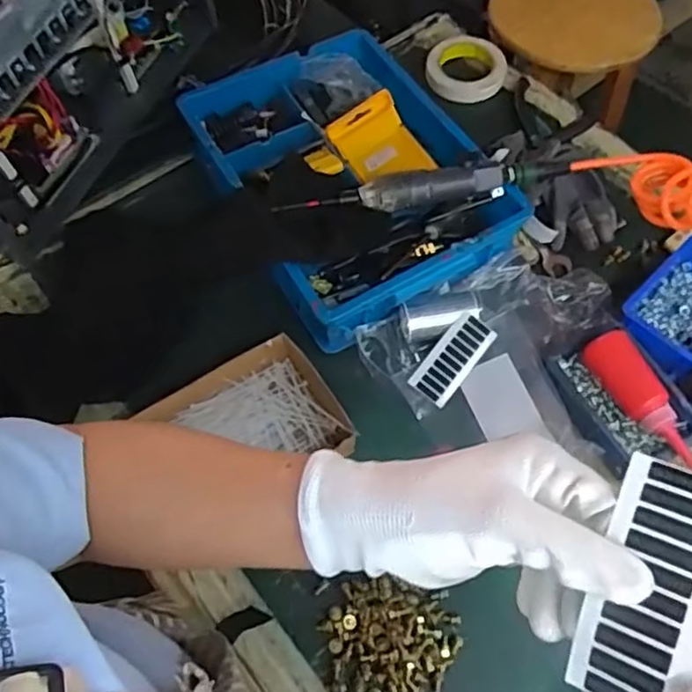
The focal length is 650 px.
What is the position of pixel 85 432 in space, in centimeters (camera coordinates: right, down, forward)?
(-15.2, 5.1, 38.1)

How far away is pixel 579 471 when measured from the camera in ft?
0.93

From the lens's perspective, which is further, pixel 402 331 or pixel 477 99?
pixel 477 99

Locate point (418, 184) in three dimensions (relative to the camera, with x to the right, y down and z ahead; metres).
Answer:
(0.080, -0.177, 0.718)

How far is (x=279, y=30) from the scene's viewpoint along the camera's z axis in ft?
3.02

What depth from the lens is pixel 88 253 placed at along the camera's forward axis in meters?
0.80

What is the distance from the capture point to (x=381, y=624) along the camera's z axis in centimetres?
57.8

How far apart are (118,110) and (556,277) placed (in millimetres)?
639

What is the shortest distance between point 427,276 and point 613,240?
0.26m

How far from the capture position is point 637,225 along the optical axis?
794 millimetres

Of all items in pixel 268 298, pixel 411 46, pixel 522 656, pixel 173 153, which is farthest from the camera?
pixel 411 46

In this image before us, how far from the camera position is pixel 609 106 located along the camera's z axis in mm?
1187

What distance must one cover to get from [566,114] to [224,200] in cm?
51.5

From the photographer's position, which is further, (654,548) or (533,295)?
(533,295)

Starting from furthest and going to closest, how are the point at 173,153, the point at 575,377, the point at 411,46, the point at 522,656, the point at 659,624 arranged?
the point at 411,46 > the point at 173,153 > the point at 575,377 > the point at 522,656 > the point at 659,624

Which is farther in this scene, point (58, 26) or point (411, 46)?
point (411, 46)

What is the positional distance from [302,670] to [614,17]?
108.3 centimetres

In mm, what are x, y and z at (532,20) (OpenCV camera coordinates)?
(317, -554, 1114)

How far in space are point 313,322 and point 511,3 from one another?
78.4cm

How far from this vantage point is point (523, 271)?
0.76 metres

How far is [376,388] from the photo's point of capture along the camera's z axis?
0.72 meters

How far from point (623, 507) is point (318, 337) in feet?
1.56

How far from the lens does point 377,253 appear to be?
2.412ft
